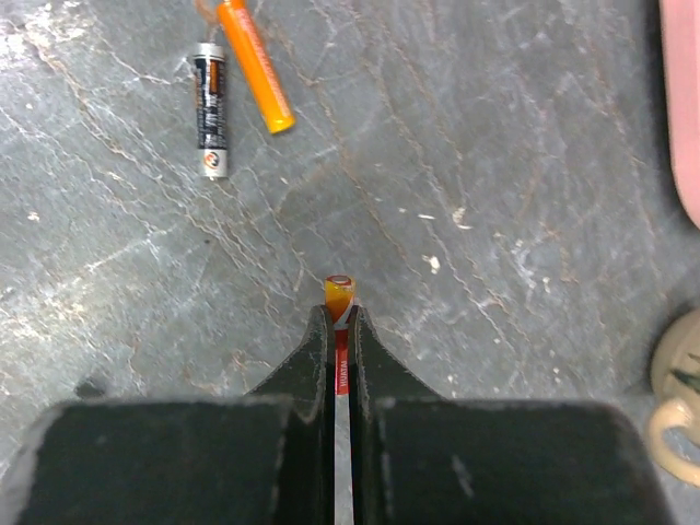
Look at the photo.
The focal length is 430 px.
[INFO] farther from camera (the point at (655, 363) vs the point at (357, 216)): The point at (655, 363)
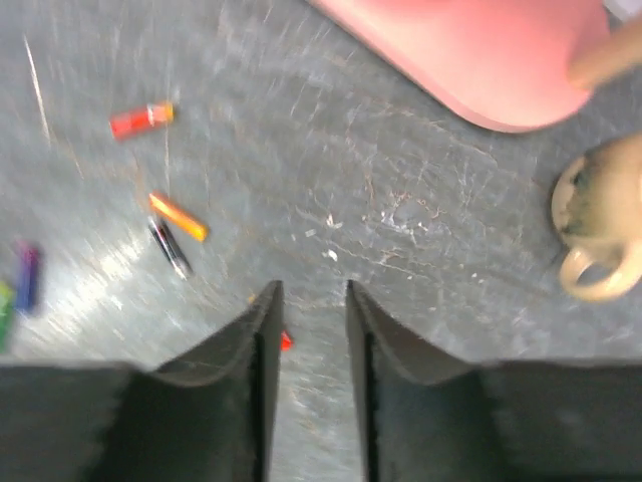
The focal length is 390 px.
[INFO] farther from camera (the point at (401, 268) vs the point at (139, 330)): The point at (401, 268)
